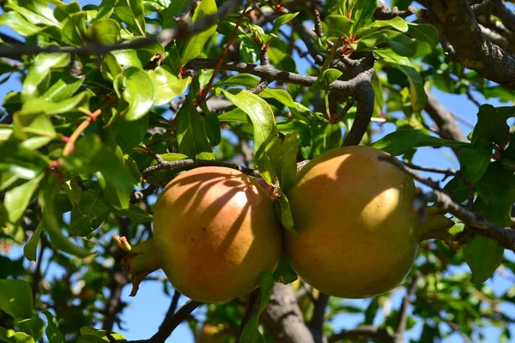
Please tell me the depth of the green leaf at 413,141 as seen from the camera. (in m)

0.626 m.

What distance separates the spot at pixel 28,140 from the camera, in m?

0.482 m.

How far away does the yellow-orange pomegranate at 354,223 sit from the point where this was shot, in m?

0.551 m.

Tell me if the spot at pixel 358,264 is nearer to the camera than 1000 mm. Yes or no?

Yes.

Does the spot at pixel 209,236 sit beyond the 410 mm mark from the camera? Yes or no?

Yes.

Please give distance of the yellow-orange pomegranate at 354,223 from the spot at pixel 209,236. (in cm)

7.7 cm.

